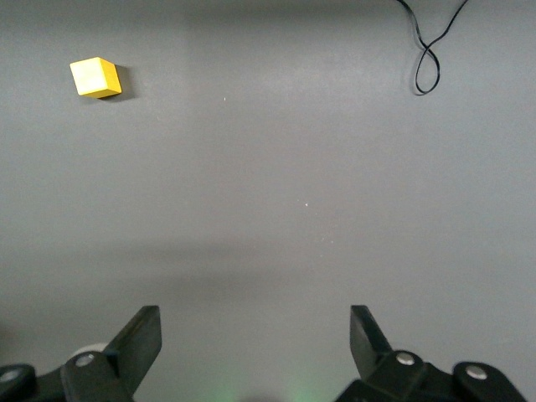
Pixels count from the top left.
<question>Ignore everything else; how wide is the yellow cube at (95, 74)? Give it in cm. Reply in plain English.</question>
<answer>roughly 6.6 centimeters</answer>
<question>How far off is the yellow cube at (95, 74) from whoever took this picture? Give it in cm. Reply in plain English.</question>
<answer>51.2 centimeters from the camera.</answer>
